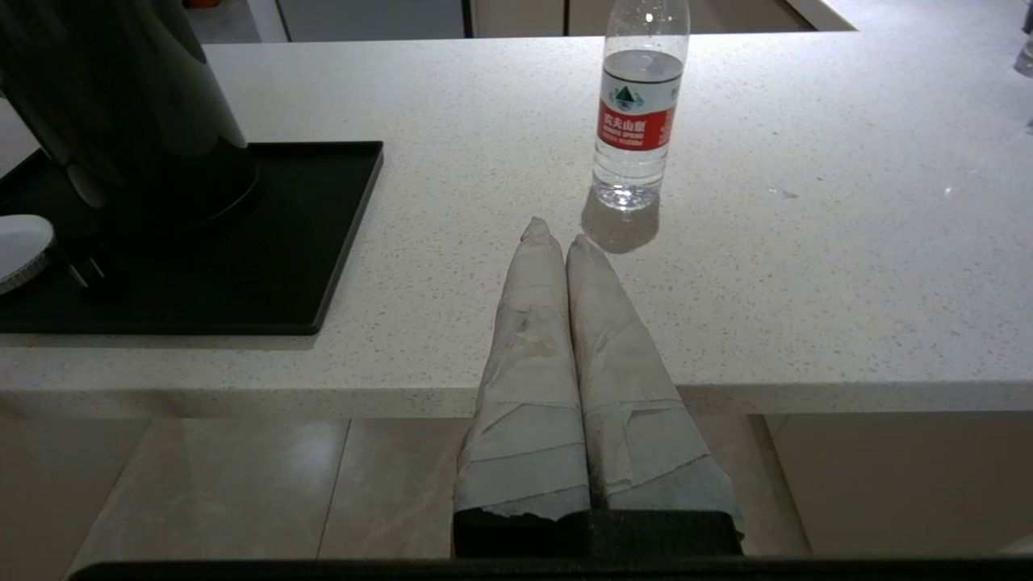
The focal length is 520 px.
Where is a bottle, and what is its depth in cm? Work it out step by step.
Position in the image: (647, 31)
Edges: (601, 96), (675, 108)
Size in the image = √((675 − 601)² + (108 − 96)²) = 75 px
Real size ≈ 5.7 cm
Depth = focal length × real size ÷ size in the image = 520 × 5.7 ÷ 75 = 39.5 cm
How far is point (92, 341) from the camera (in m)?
0.365
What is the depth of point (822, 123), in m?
0.561
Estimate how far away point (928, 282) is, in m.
0.398
